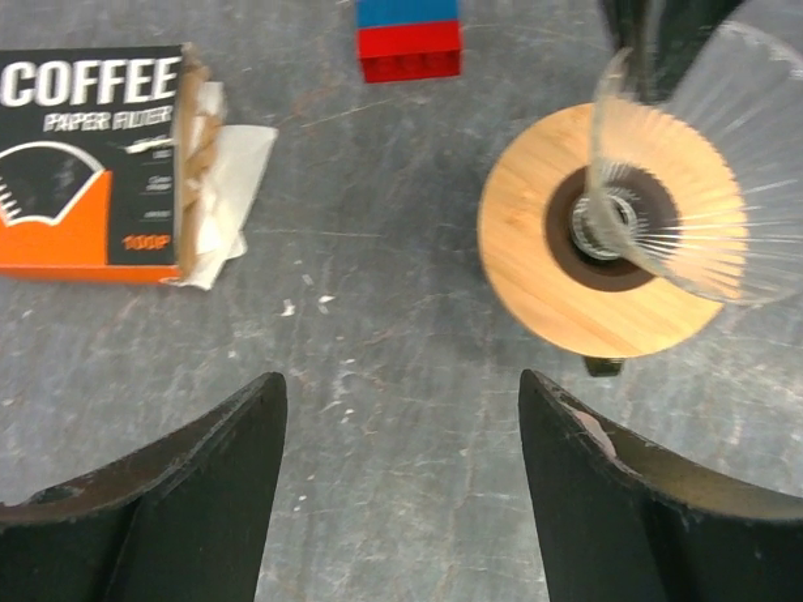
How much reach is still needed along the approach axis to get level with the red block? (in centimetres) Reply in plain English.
Counting only the direction the gripper points, the red block is ahead of the jaw tips by 25.8 cm.
